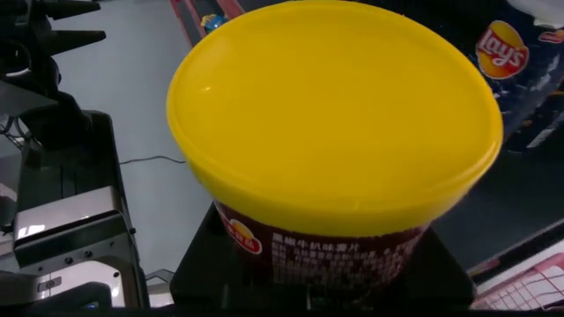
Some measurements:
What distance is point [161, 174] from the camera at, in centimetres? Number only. 152
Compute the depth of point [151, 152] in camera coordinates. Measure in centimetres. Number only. 160
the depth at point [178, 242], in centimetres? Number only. 130
